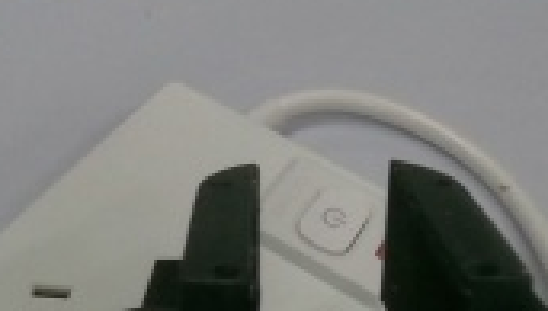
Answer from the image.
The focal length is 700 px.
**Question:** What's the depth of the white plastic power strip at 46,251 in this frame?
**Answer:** 15.1 centimetres.

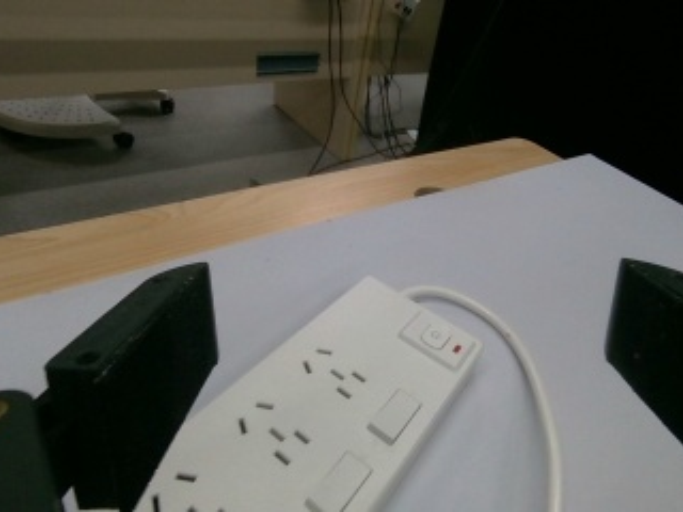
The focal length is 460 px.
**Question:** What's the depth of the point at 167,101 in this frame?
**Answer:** 191.1 centimetres.

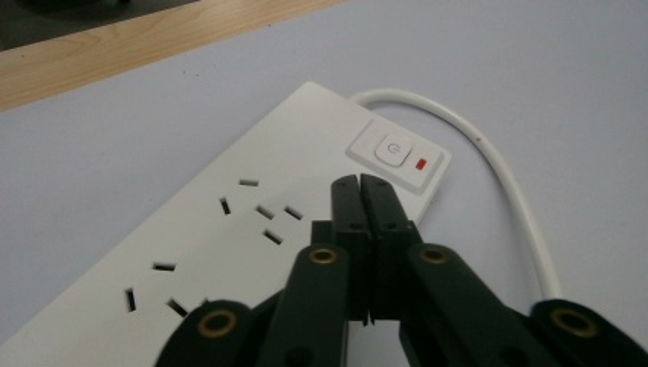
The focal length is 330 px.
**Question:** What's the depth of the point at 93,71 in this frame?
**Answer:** 23.4 centimetres.

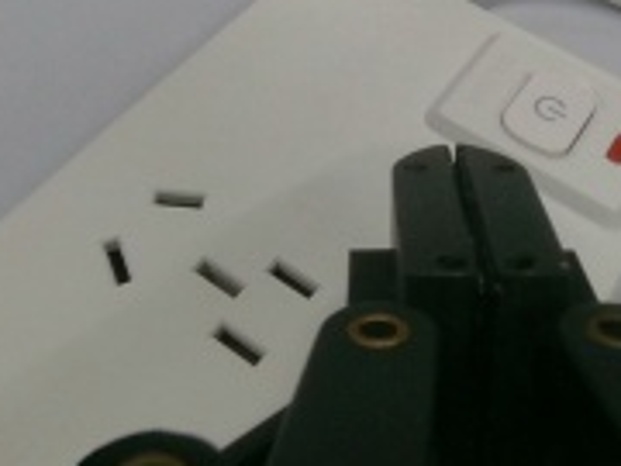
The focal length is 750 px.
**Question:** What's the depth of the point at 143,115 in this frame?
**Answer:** 13.1 centimetres.

